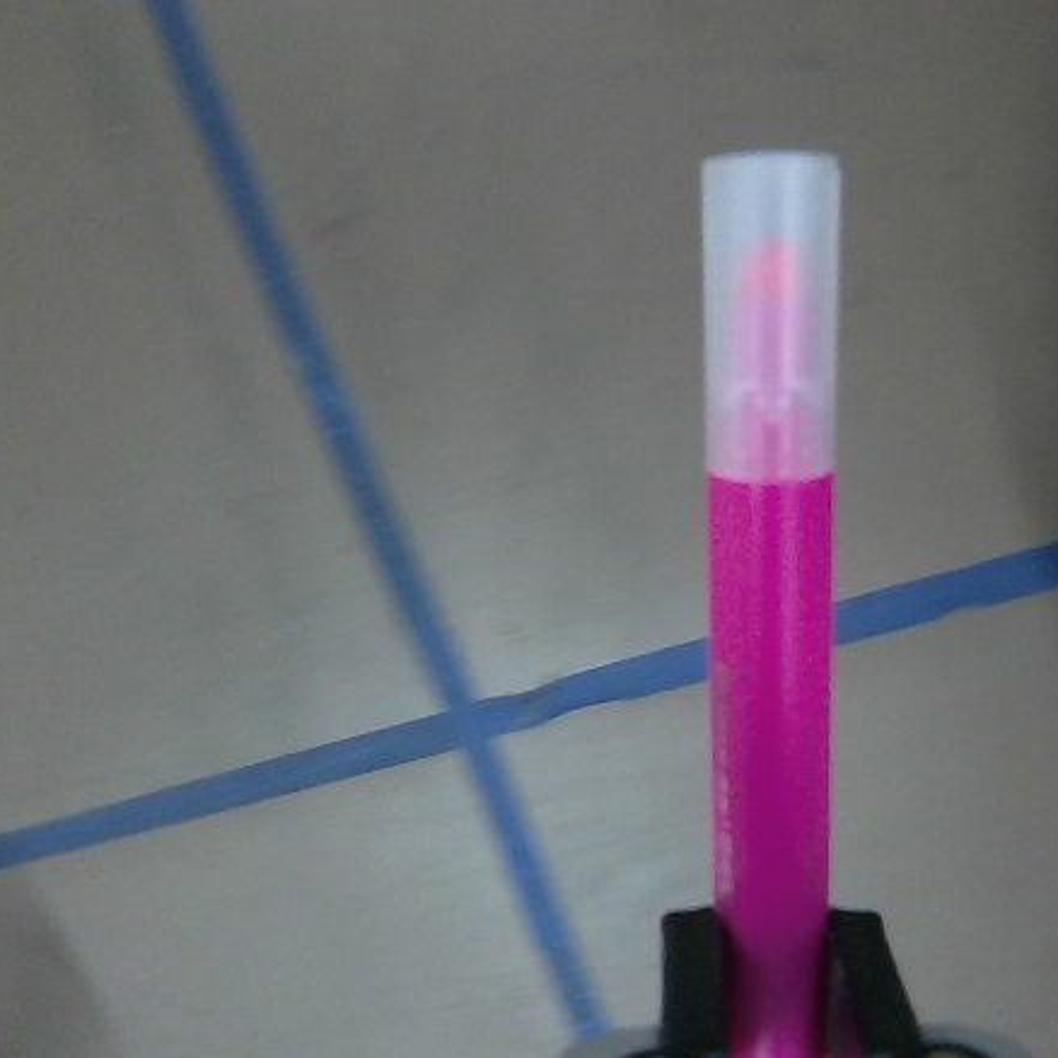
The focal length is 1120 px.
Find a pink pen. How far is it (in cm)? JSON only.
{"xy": [771, 204], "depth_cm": 12.1}
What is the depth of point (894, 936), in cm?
26.5
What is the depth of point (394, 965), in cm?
29.7
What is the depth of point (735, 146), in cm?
23.2
